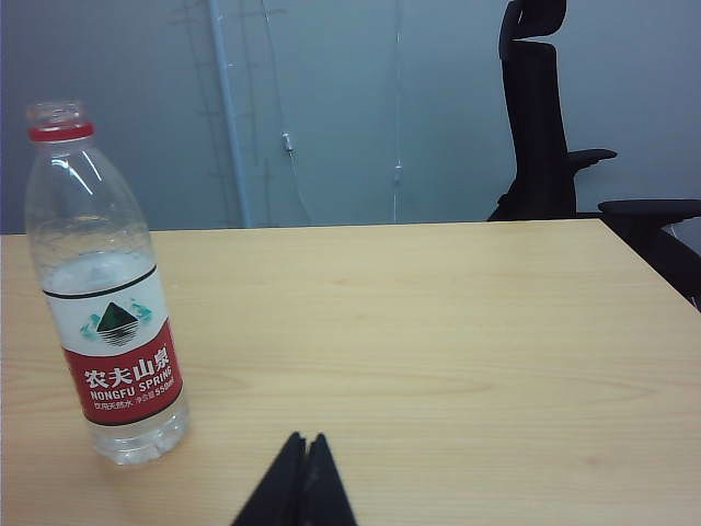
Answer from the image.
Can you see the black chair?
yes

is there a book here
no

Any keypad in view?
no

